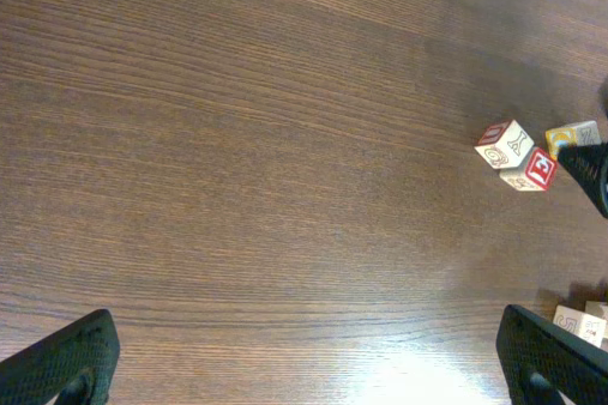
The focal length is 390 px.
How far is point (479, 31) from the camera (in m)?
0.366
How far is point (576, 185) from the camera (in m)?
0.399
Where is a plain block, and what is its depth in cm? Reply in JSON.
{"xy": [579, 320], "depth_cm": 36.3}
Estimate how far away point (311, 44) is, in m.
0.319
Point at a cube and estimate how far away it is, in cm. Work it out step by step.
Location: (505, 144)
Opposite edges: (488, 127), (521, 162)
Span in pixels = √((521 − 488)² + (162 − 127)²) = 48 px
Actual span ≈ 4.3 cm
Distance = focal length × actual span / span in pixels = 390 × 4.3 / 48 = 34.9 cm
